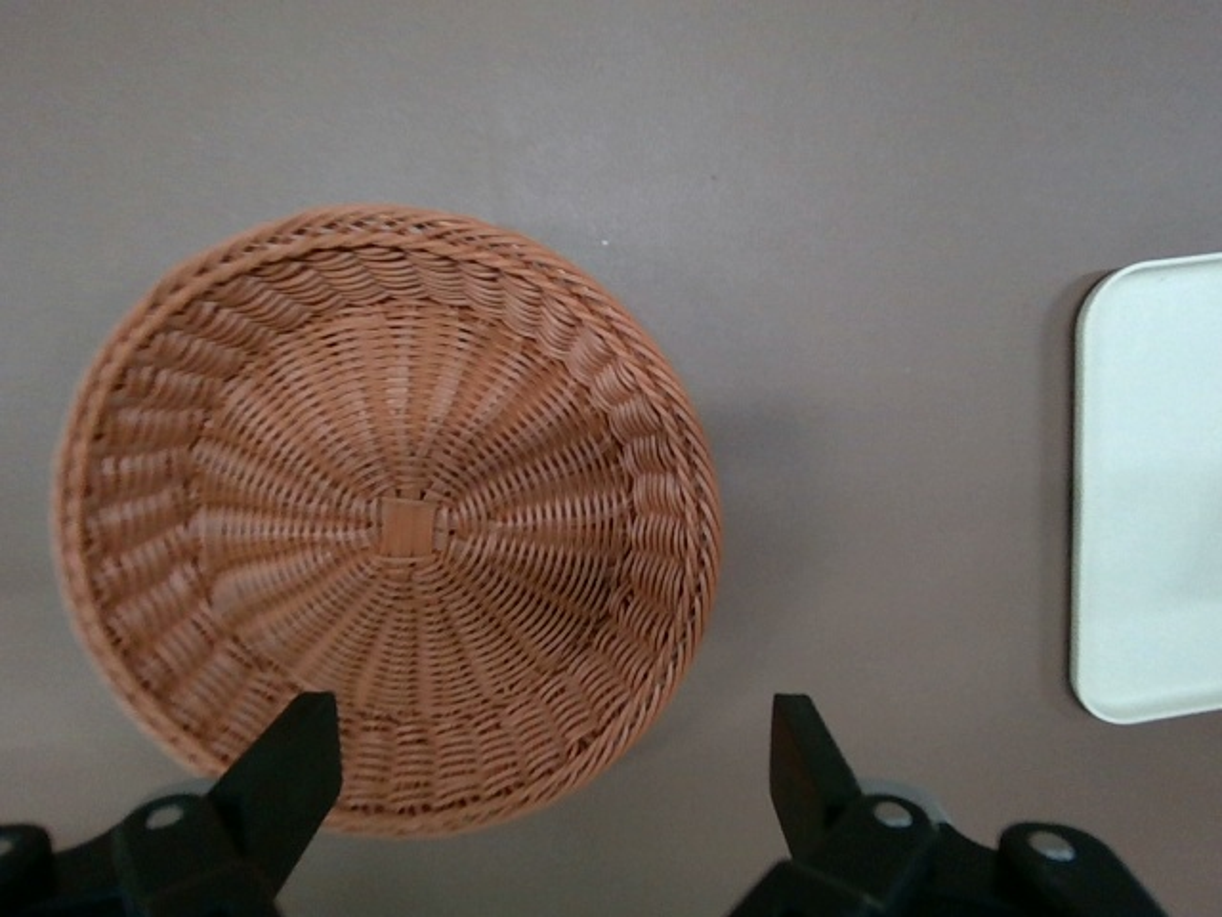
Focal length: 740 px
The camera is 378 mm above the table.
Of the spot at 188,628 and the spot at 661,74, the spot at 188,628 is higher.
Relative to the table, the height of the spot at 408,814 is 49 mm.
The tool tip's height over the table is 228 mm.
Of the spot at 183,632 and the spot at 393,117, the spot at 183,632 is higher.
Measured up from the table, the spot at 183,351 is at 36 mm.
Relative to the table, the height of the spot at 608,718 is 48 mm.
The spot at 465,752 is 26 mm above the table.
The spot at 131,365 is 49 mm above the table.
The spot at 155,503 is 24 mm above the table.
